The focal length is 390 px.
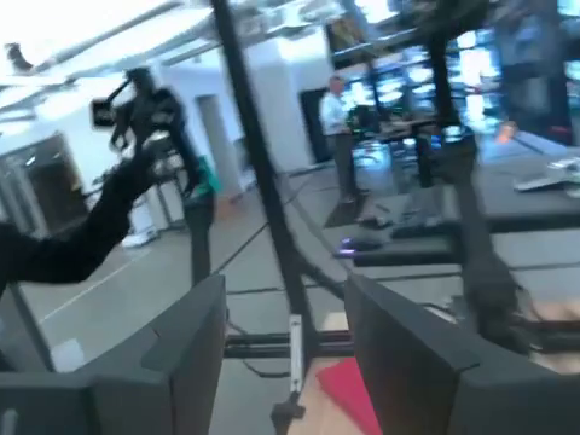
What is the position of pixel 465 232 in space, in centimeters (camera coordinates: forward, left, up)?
(75.8, -32.4, -2.8)

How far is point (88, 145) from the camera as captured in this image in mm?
4575

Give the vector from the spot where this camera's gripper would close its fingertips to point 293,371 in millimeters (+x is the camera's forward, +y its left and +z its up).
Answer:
(681, -4, -291)

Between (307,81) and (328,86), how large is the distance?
0.266m

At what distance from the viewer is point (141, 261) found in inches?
173.79

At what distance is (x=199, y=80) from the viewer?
5.102 meters

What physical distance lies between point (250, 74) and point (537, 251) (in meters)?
2.327

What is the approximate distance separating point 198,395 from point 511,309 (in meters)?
0.796

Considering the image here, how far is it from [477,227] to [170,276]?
3.397 m

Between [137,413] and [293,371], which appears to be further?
[293,371]

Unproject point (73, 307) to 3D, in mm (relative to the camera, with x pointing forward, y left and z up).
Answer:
(3512, 2050, -852)

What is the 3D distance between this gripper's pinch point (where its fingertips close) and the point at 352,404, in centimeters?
66.4

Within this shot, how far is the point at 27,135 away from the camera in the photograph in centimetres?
423.4

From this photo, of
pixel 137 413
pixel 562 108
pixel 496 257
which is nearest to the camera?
pixel 137 413

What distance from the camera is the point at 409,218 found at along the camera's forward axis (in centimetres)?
131.0

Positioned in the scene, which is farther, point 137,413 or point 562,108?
point 562,108

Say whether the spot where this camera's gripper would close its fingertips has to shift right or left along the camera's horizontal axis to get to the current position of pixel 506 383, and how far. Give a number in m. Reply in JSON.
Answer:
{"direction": "right", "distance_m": 0.028}

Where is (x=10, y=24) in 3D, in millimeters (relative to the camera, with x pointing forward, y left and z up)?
(3929, 3006, 2078)

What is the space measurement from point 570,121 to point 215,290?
3.610 ft

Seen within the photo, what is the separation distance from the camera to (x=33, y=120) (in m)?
4.267

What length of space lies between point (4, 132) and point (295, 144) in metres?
3.425

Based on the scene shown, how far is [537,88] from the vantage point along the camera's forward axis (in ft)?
3.400

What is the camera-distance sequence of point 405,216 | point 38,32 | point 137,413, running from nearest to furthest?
1. point 137,413
2. point 405,216
3. point 38,32

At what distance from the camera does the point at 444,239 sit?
3.756ft

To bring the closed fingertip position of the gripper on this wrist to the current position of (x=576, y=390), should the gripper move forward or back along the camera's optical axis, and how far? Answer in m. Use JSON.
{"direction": "back", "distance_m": 0.067}

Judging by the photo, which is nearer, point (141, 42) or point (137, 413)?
point (137, 413)

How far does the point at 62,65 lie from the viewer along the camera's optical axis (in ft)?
14.406
